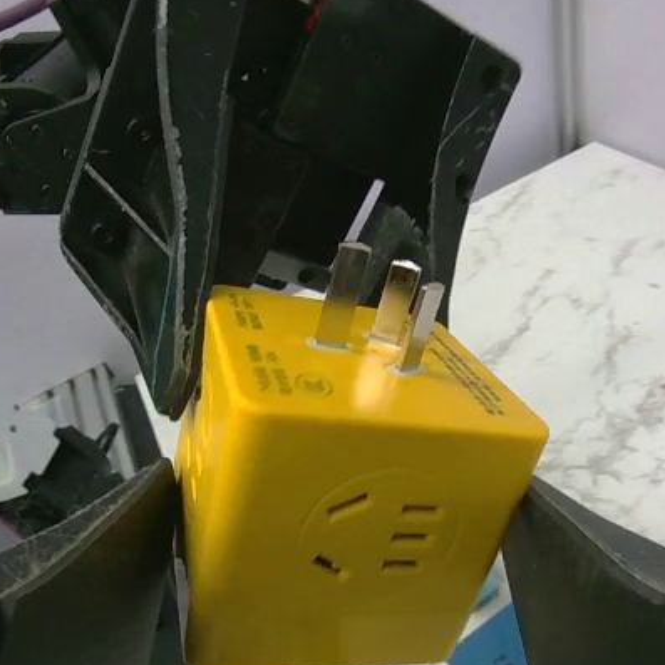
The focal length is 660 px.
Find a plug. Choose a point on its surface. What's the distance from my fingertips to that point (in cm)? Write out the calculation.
Where the fingertips would meet: at (337, 483), depth ~ 14.9 cm
Plug: at (357, 461), depth ~ 10.6 cm
Forward = object depth - fingertip depth = 10.6 - 14.9 = -4.3 cm
Right of the fingertips ~ 0.4 cm
Down from the fingertips ~ -0.9 cm
Straight-line distance = sqrt(forward**2 + right**2 + down**2) = sqrt((-4.3)**2 + 0.4**2 + (-0.9)**2) = 4.4 cm
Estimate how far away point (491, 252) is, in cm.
79.2
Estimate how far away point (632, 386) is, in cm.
59.4
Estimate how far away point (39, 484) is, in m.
0.488
